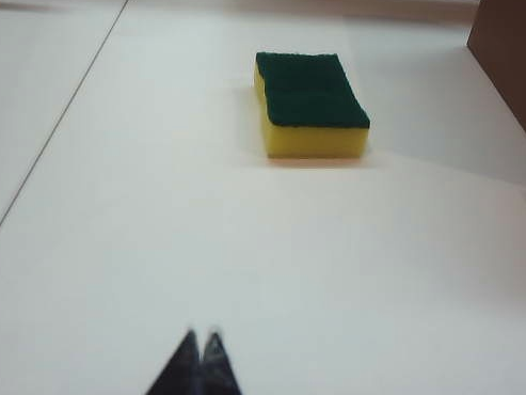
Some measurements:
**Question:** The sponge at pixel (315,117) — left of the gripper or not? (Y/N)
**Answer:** N

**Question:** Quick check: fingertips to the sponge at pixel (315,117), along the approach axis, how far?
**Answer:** 9.3 inches

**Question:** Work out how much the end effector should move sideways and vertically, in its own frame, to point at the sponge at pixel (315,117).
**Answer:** 2.0 inches right, 2.2 inches down

